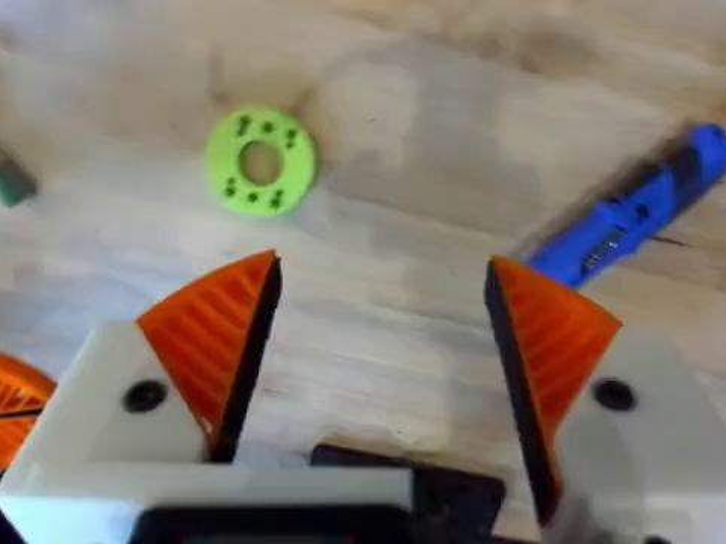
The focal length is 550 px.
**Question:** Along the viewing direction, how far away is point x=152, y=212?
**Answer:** 48.1 cm.

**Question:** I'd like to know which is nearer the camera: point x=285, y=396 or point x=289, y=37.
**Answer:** Point x=289, y=37.

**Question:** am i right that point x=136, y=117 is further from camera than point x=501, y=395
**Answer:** No.

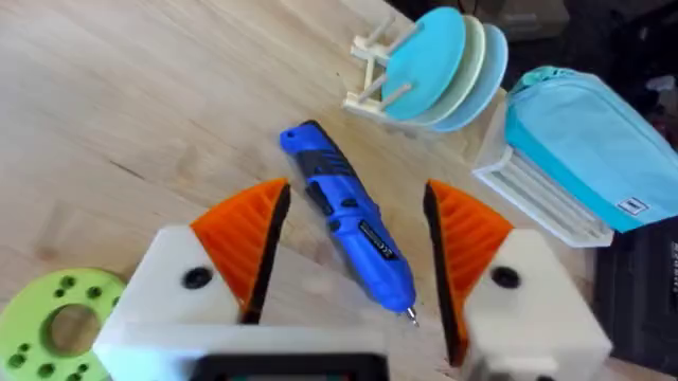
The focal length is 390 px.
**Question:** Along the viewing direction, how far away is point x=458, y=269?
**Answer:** 13.3 cm.

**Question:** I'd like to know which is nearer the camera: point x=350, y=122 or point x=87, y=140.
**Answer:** Point x=87, y=140.

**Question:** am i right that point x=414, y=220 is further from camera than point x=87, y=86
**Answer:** Yes.

